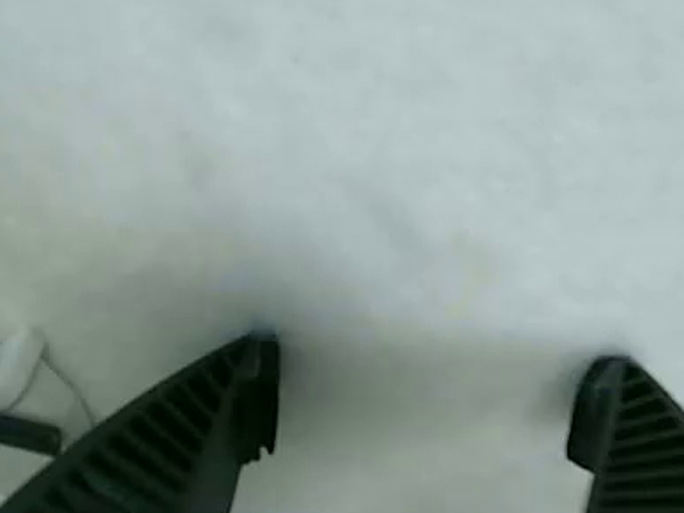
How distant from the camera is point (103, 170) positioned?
0.139 m

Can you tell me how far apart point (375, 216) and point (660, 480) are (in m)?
0.062

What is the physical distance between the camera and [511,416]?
0.159m

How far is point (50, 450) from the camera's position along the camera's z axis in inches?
5.52

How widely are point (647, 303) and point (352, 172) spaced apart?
58mm

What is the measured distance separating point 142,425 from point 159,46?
61 millimetres

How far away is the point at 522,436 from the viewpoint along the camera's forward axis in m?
0.161

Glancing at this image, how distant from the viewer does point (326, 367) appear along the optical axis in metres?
0.156

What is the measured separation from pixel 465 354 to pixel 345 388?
24 millimetres

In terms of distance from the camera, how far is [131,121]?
5.34 inches

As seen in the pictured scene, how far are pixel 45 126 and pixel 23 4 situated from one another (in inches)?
0.80

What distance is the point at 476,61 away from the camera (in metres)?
0.131

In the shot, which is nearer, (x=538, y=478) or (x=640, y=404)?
(x=640, y=404)

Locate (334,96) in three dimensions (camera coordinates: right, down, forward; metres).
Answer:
(-0.001, -0.027, 0.134)

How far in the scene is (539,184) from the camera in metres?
0.140

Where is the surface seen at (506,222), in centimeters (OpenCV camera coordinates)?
(2.9, -0.6, 14.2)

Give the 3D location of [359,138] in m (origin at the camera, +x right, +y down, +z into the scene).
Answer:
(0.003, -0.020, 0.137)

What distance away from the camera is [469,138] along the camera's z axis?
0.136 metres

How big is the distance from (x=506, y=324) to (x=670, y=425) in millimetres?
38
